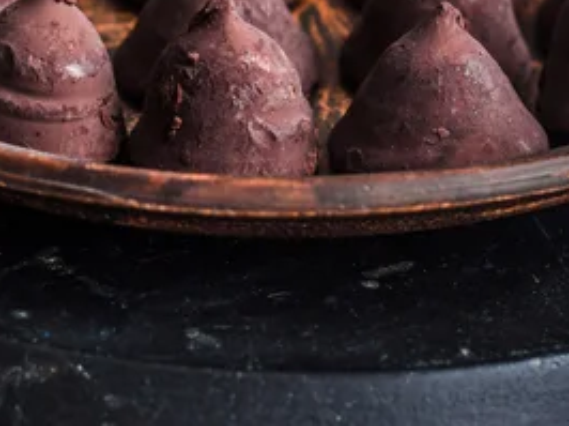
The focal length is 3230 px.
The true width of the cone-shaped chocolate truffle at (435, 105) is 3 cm.
The cone-shaped chocolate truffle at (435, 105) sits 46 cm from the camera.
